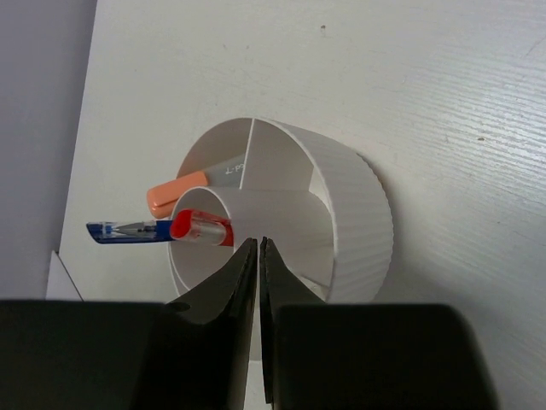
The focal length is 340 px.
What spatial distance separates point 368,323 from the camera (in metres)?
0.03

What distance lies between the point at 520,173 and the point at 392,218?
0.08 m

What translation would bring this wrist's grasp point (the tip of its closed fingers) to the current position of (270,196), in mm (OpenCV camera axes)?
(5, -25, 58)

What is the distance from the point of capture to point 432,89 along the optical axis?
216 mm

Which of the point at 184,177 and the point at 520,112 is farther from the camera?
the point at 184,177

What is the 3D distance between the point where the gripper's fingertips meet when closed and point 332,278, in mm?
39

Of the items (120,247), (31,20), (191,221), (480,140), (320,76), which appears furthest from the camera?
(31,20)

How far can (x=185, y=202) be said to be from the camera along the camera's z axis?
200 millimetres

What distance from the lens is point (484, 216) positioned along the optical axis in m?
0.20

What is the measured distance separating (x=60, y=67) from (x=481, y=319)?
0.74m

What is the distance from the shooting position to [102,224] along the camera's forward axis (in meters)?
0.19

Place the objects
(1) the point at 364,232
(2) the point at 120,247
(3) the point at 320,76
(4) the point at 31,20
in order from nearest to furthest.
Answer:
(1) the point at 364,232, (3) the point at 320,76, (2) the point at 120,247, (4) the point at 31,20

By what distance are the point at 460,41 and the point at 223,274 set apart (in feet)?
0.68

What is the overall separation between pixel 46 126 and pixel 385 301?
69.1cm

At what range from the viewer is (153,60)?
0.45 m

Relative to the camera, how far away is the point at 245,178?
0.20m

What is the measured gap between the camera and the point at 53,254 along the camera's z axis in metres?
0.74

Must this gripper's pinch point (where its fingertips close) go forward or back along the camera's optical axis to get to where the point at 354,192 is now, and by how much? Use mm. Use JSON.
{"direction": "forward", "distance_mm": 28}

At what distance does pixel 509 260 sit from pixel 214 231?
0.17 m

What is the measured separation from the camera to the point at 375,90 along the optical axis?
0.792ft

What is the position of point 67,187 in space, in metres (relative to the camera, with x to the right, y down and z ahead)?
(-0.442, -0.048, 0.712)

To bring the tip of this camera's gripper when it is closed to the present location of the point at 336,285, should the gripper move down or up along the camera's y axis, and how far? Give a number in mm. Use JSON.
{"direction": "down", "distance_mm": 20}

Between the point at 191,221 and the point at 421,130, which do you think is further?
the point at 421,130

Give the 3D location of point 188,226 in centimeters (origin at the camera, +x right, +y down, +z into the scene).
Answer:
(-3.3, 0.6, 13.0)

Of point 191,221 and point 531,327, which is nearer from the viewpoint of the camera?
point 191,221

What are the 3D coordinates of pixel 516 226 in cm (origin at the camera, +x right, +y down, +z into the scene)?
(13.8, 1.0, 18.7)

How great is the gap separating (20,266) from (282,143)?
769 mm
